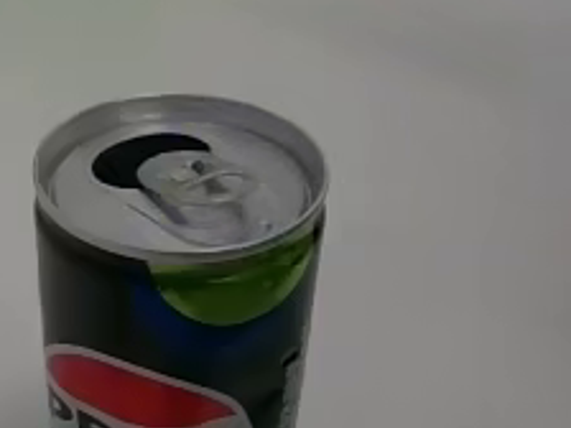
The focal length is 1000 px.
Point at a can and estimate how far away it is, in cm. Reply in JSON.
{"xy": [177, 365], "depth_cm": 17.2}
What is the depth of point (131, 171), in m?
0.18
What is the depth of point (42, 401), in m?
0.27
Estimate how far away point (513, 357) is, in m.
0.29
